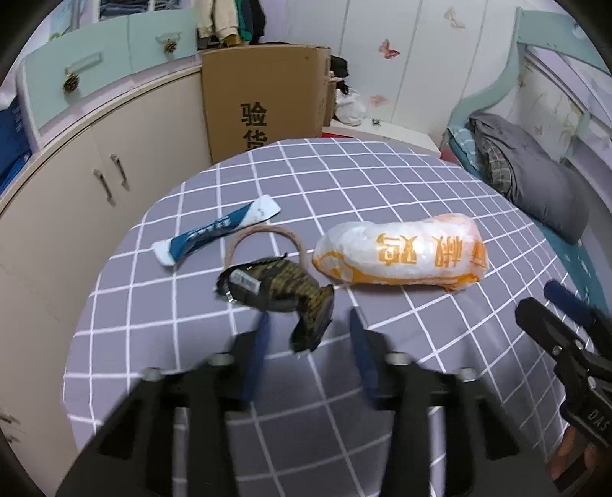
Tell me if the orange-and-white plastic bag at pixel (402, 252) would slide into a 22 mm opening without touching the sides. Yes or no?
No

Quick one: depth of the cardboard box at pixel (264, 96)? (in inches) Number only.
27.2

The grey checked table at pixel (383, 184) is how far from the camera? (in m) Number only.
0.238

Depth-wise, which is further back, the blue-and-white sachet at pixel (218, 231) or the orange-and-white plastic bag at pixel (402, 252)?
blue-and-white sachet

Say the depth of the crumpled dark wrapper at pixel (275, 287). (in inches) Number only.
5.0

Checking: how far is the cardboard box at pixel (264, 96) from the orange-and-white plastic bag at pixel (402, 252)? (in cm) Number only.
82.5

